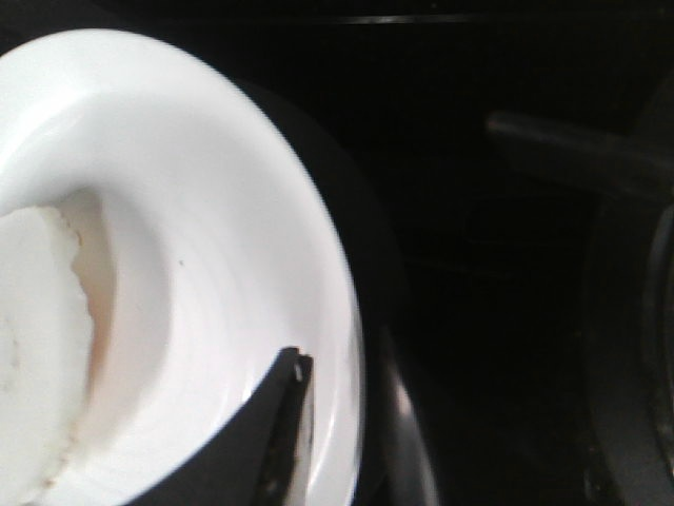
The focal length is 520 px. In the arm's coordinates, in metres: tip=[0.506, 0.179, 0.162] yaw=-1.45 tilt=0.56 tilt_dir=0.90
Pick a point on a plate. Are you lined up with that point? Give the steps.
Plate: at (212, 266)
Spot straight below the gripper: (370, 369)
Gap right in the picture ≈ -0.057 m
Gap up in the picture ≈ 0.027 m
Picture right, in the arm's axes = (cos(yaw), sin(yaw)) = (cos(-1.45), sin(-1.45)) = (0.121, -0.993)
Picture up, in the arm's axes = (-sin(yaw), cos(yaw)) = (0.993, 0.121)
Move = gap right × picture right + gap up × picture up = -0.057 × (0.121, -0.993) + 0.027 × (0.993, 0.121) = (0.020, 0.060) m
New position = tip + move = (0.506, 0.179) + (0.020, 0.060) = (0.526, 0.239) m
Distance to move = √(0.020² + 0.060²) = 0.063 m
Lined up (within 0.02 m)? 0.063 ≥ 0.02, so no
